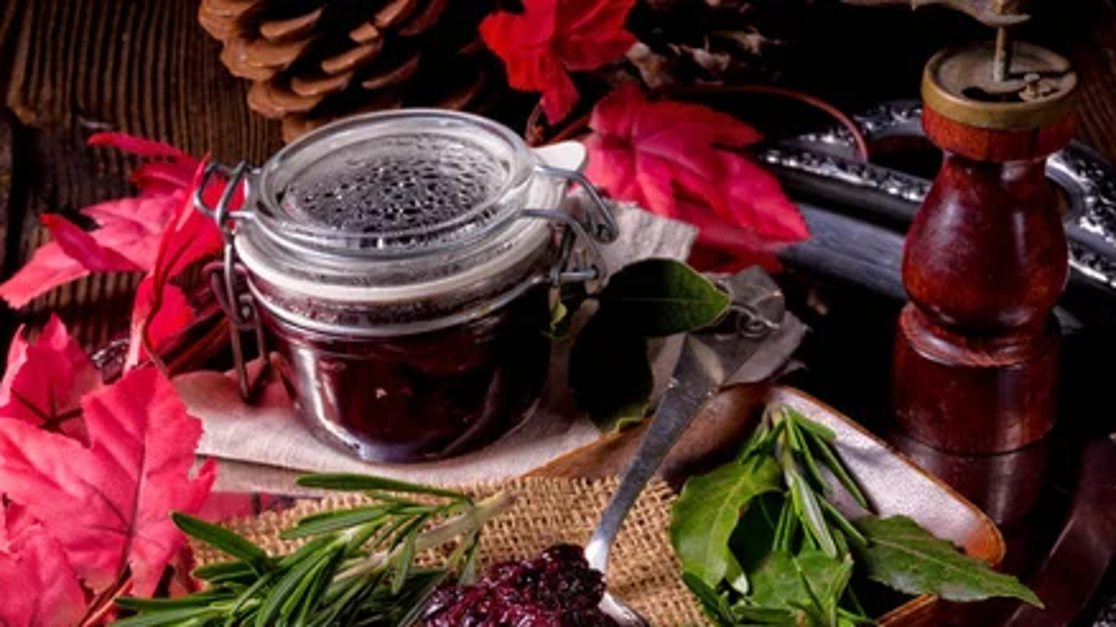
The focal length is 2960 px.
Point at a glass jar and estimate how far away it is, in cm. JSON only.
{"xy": [403, 273], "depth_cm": 85.8}
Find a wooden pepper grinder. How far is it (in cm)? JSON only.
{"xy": [987, 253], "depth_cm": 85.3}
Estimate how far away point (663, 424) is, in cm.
88.4
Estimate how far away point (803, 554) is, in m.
0.819
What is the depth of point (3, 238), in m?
1.086
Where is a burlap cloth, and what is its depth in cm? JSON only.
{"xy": [523, 536], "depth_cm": 86.4}
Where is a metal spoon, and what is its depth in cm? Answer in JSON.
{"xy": [671, 419], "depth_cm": 88.5}
